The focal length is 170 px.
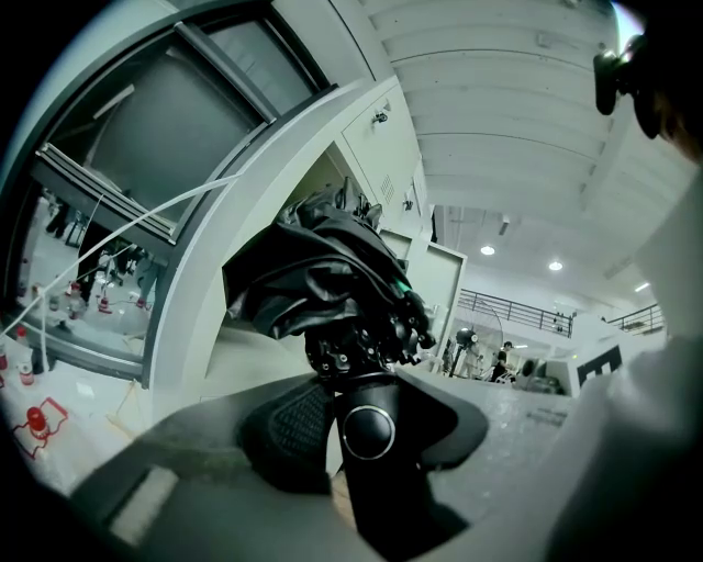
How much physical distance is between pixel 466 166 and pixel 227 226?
5.920ft

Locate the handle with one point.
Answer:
(372, 484)

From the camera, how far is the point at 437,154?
3.971 feet

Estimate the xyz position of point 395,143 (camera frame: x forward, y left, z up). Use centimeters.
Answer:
(39.6, -12.3, 41.1)

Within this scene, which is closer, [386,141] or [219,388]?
[219,388]

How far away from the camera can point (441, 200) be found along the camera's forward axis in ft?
4.720

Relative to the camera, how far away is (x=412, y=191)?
22.47 inches

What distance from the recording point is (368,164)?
1.065 feet

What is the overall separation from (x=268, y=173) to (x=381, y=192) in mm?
289

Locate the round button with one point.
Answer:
(368, 431)

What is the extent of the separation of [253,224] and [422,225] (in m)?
0.782

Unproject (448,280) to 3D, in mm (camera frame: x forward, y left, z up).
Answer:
(379, -235, 5)

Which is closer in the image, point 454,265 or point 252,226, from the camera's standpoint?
point 252,226

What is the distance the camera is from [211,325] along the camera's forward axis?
15.6cm

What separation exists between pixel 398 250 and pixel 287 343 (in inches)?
15.68

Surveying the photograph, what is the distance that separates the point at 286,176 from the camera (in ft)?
0.626

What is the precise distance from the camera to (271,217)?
7.60 inches

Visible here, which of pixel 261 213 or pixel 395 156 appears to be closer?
pixel 261 213

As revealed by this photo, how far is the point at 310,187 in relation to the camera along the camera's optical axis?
1.298 ft
